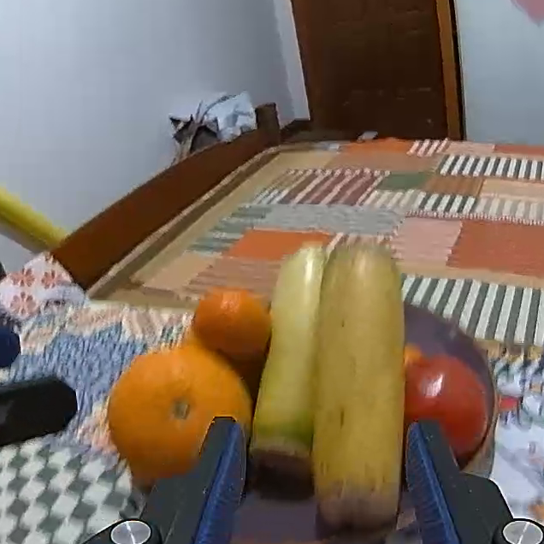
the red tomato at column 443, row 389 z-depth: 21.8 cm
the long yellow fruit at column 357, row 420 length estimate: 11.6 cm
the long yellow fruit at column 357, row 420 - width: 3.3 cm
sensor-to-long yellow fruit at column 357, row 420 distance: 18.9 cm
